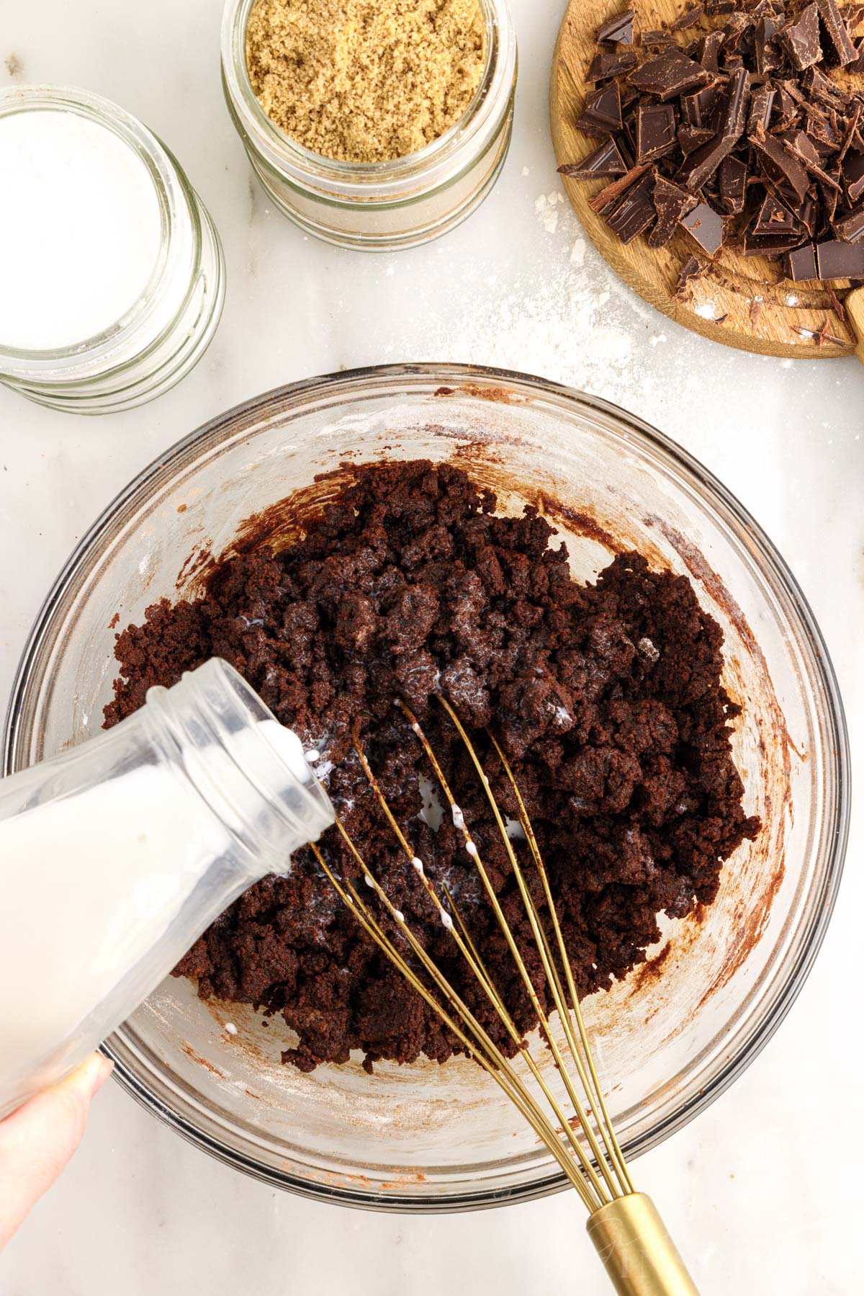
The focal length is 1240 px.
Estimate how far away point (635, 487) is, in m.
0.366
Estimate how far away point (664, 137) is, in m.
0.372
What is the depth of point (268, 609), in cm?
33.9
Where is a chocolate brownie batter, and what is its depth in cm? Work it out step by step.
Location: (500, 669)
Edge pixels: (350, 488), (547, 1000)
Apparent size = sqrt((547 - 350)^2 + (1000 - 488)^2) = 549 px
True size: about 15.0 cm
Distance from the camera = focal length * true size / apparent size = 1240 * 15.0 / 549 = 33.9 cm
